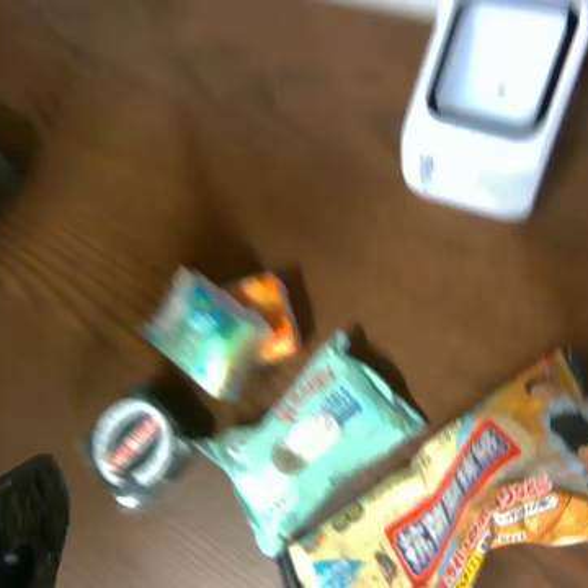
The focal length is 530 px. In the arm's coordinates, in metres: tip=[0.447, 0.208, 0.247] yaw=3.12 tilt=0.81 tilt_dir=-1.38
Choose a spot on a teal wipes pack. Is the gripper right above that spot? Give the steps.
Teal wipes pack: pixel (337, 423)
Where the gripper would land: (403, 490)
Gap right in the image ≈ -0.038 m
Gap up in the image ≈ 0.037 m
Image right, in the arm's axes = (cos(yaw), sin(yaw)) = (cos(3.12), sin(3.12)) = (-1.000, 0.022)
Image up, in the arm's axes = (-sin(yaw), cos(yaw)) = (-0.022, -1.000)
Move = gap right · image right + gap up · image up = -0.038 · (-1.000, 0.022) + 0.037 · (-0.022, -1.000) = (0.037, -0.038) m
New position = tip + move = (0.447, 0.208) + (0.037, -0.038) = (0.484, 0.170) m
Distance to move = √(0.037² + (-0.038)²) = 0.053 m
Lined up (within 0.02 m)? 0.053 ≥ 0.02, so no
